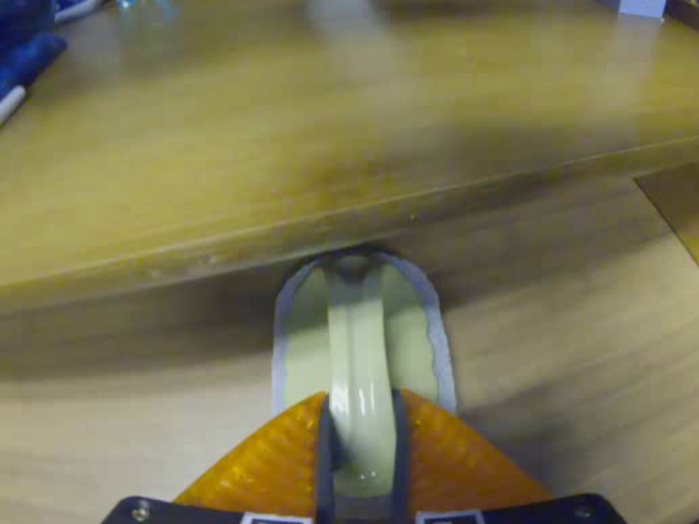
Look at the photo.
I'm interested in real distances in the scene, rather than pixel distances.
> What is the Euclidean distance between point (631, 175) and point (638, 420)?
Around 5.3 inches.
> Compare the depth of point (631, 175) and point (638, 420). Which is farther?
Point (638, 420).
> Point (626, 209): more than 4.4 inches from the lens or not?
Yes.
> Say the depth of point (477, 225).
Around 8.8 inches.
